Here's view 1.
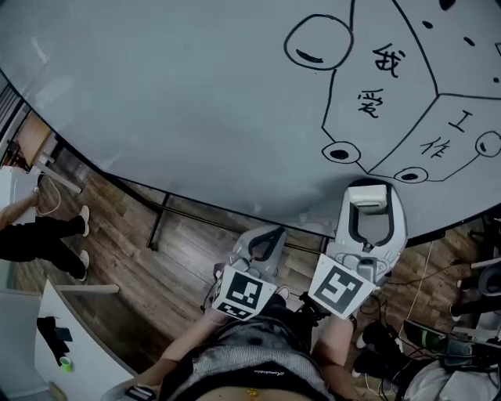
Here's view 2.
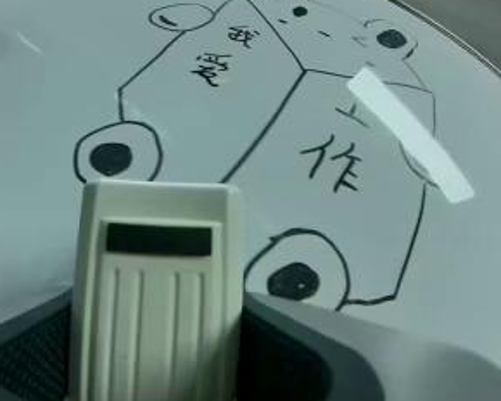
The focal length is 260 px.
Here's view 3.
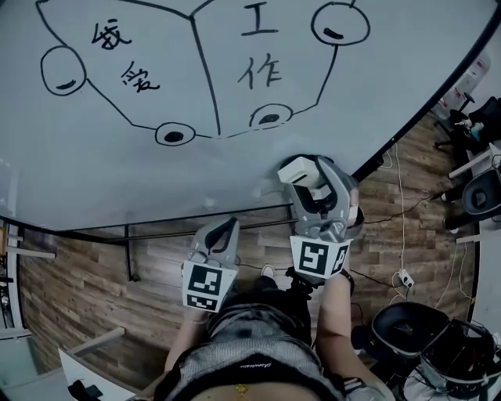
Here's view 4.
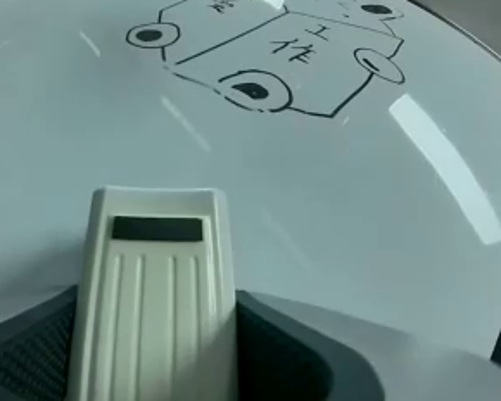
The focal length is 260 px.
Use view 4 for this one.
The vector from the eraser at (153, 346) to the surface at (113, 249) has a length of 0.034 meters.
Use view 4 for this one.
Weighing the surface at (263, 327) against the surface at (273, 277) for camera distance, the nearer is the surface at (263, 327).
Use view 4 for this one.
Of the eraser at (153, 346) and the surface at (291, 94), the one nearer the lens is the eraser at (153, 346).
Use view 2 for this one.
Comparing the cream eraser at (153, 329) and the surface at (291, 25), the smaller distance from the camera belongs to the cream eraser at (153, 329).
